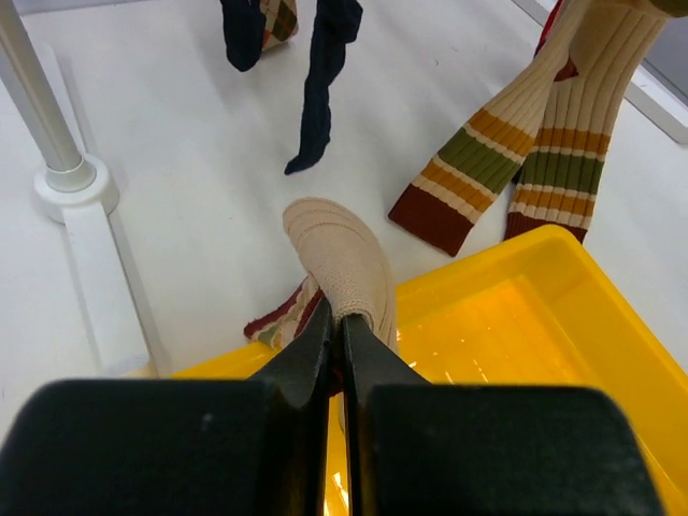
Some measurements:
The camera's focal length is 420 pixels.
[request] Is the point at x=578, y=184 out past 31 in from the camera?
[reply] no
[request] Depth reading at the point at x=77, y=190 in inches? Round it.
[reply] roughly 13 in
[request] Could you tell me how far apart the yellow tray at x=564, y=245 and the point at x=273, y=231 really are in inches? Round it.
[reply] roughly 9 in
